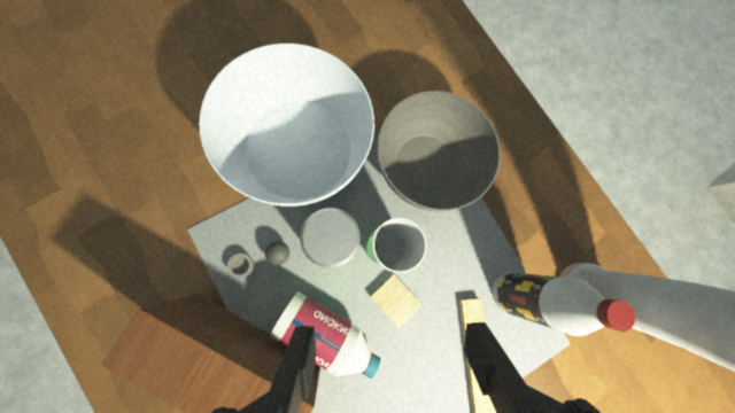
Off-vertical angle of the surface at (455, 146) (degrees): 45
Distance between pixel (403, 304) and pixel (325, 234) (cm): 18
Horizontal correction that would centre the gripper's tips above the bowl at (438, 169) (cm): 22
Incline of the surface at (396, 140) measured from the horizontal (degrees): 47
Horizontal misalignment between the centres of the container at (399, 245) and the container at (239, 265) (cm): 22
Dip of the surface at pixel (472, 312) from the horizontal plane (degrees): 0
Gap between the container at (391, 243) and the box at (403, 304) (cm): 1
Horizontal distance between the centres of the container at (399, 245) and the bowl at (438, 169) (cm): 15
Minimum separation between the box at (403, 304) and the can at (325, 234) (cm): 6
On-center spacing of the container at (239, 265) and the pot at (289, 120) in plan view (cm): 20
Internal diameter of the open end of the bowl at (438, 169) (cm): 18
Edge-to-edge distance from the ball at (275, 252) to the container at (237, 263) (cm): 2
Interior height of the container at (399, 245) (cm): 11
